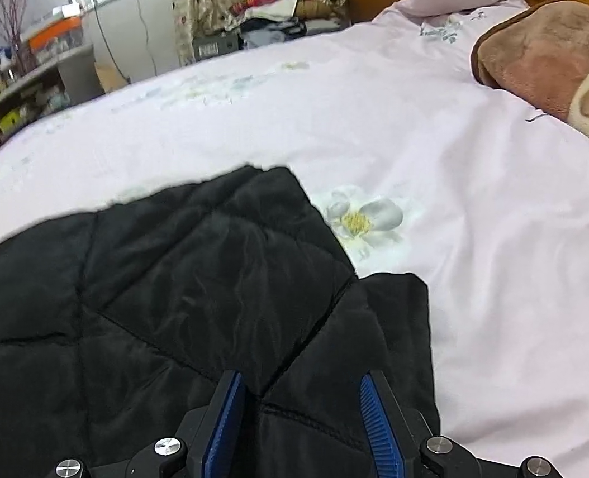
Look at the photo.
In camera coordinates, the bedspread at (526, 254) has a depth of 22.2 cm.
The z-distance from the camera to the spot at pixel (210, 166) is 40.0 cm.
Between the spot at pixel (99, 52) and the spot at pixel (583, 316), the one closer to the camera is the spot at pixel (583, 316).
